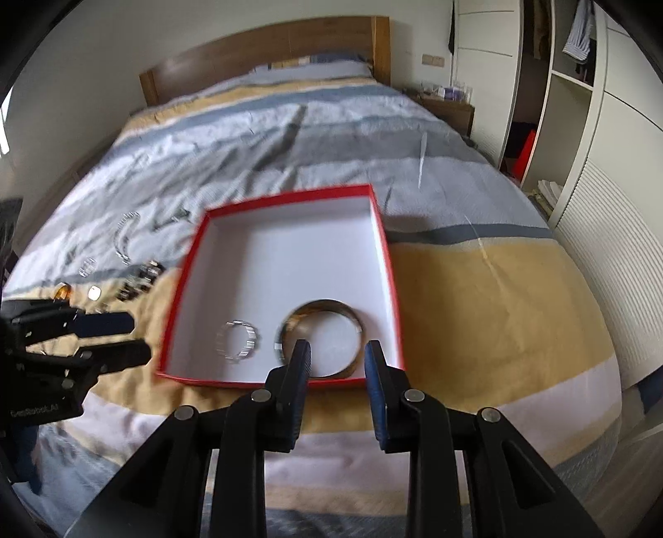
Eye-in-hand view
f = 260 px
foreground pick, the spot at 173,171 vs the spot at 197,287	the spot at 197,287
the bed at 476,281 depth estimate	22.9 cm
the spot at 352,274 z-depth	25.1 cm
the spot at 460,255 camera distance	25.0 cm
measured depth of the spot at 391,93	77.6 cm
